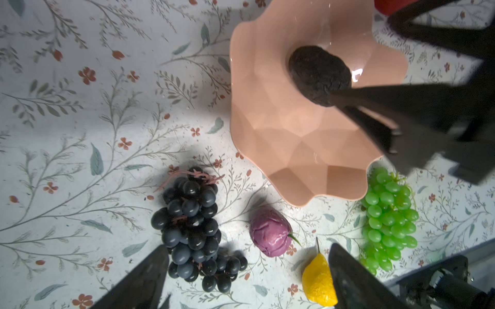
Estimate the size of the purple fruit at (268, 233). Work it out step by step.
Real span ≈ 4.9 cm
Endpoints: (256, 246), (284, 217)
Apparent span = √((284 − 256)² + (246 − 217)²) = 40 px
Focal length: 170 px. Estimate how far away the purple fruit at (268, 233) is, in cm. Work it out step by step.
Distance from the camera = focal length × real span ÷ apparent span = 170 × 4.9 ÷ 40 = 20.8 cm
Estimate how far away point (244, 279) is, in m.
0.263
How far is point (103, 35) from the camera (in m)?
0.197
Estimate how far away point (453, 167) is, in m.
0.373
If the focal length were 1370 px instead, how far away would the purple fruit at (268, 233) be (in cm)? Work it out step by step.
Distance from the camera = focal length × real span ÷ apparent span = 1370 × 4.9 ÷ 40 = 167.8 cm
